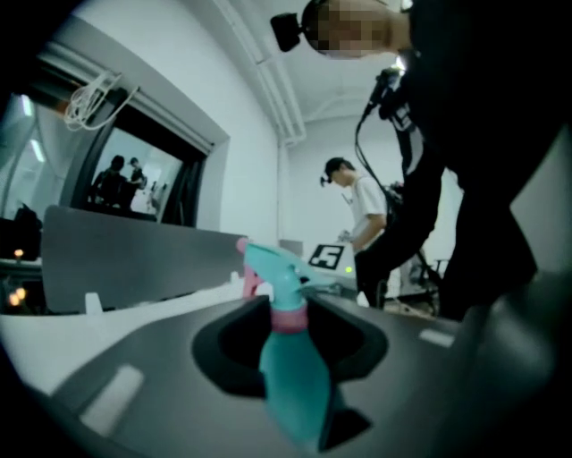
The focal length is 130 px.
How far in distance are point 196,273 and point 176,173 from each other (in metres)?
0.969

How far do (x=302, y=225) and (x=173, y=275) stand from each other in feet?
5.887

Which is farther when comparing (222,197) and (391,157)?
(391,157)

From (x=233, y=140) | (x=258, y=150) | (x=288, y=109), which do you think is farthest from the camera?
(x=288, y=109)

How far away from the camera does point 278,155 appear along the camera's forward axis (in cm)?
197.8

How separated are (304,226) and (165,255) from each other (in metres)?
1.807

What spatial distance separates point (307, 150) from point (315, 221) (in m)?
1.282

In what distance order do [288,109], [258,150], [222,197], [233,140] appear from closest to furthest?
[222,197] < [233,140] < [258,150] < [288,109]

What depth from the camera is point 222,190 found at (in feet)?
2.679

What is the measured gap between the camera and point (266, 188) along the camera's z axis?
151.4cm

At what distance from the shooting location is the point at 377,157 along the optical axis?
1838mm

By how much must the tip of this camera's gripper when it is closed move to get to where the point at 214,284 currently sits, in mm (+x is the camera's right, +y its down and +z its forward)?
(-311, 175, 392)

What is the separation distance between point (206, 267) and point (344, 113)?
323.1 centimetres

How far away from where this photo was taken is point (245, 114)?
106.5cm

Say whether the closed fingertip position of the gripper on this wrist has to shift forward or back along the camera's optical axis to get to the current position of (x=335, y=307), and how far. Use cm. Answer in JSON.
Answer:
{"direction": "back", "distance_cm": 3.8}

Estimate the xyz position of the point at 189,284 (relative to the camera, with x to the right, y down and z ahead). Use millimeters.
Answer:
(-344, 192, 397)

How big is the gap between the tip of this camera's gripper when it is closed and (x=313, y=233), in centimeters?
190.0

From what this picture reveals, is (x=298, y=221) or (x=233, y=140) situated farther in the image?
(x=298, y=221)

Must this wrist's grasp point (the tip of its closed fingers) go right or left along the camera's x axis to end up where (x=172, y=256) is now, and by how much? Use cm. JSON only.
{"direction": "left", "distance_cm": 37.2}

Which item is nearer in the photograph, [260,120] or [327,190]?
[260,120]

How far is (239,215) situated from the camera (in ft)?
3.277

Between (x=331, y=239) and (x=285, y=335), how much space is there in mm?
1928

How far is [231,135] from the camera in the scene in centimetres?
88.9

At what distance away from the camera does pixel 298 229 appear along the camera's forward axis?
2.031 m

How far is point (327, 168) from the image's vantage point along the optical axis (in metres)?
0.924

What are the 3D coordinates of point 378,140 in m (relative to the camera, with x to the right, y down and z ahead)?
(1.607, -1.583, 1.852)

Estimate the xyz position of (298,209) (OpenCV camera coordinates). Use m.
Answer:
(0.166, -0.322, 2.070)
